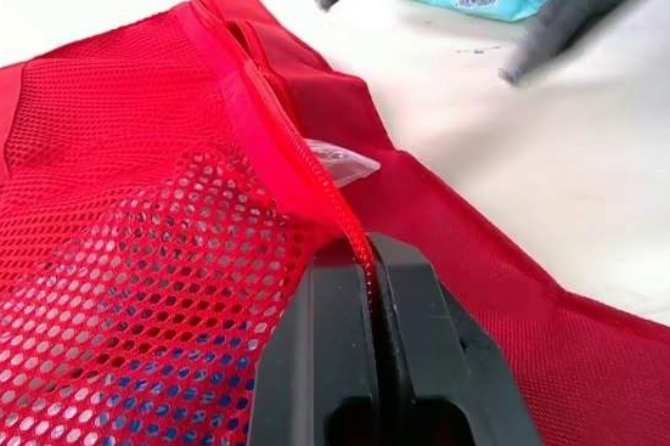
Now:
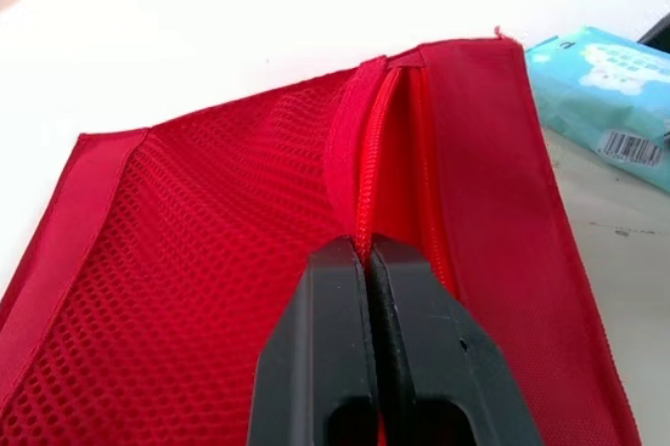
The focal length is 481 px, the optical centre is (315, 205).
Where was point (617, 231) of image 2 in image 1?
[475, 52]
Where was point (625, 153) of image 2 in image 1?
[473, 1]
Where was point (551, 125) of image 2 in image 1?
out of view
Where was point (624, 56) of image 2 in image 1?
out of view
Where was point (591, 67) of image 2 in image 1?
out of view
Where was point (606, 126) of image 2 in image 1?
out of view
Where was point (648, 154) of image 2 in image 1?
out of view
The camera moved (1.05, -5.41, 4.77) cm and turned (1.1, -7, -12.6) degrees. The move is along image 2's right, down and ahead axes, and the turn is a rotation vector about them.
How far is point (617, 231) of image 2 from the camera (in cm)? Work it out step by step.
In image 1: (475, 52)
Lens distortion: small
Without the rotation = (475, 52) rotated by (-1.1, 7, 12.6) degrees = (573, 101)
Disparity in y = 101 − 231 = -130 px
Pixels from centre = 101 − 205 = -104 px
Depth = (focal length × move down − pixels from centre × move ahead) ÷ disparity = (481 × (-5.41) − (-104) × 4.77) ÷ (-130) = (-2602.21 − (-496.08)) ÷ (-130) = -2106.13 ÷ (-130) = 16.2 cm
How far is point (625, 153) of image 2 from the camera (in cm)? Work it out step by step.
In image 1: (473, 1)
Lens distortion: small
Without the rotation = (473, 1) rotated by (-1.1, 7, 12.6) degrees = (582, 49)
Disparity in y = 49 − 153 = -104 px
Pixels from centre = 49 − 205 = -156 px
Depth = (focal length × move down − pixels from centre × move ahead) ÷ disparity = (481 × (-5.41) − (-156) × 4.77) ÷ (-104) = (-2602.21 − (-744.12)) ÷ (-104) = -1858.09 ÷ (-104) = 17.9 cm
